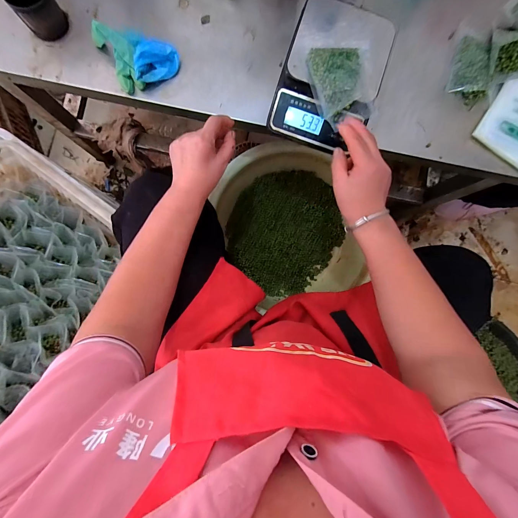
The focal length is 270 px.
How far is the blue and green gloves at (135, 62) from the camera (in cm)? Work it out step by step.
Endpoints: (92, 38), (180, 66)
True size: about 14.4 cm
Size in the image = sqrt((180 - 92)^2 + (66 - 38)^2) = 92 px
Depth = focal length * true size / size in the image = 270 * 14.4 / 92 = 42.3 cm
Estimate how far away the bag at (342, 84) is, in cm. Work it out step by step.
Endpoints: (319, 47), (335, 131)
True size: about 12.2 cm
Size in the image = sqrt((335 - 319)^2 + (131 - 47)^2) = 86 px
Depth = focal length * true size / size in the image = 270 * 12.2 / 86 = 38.3 cm
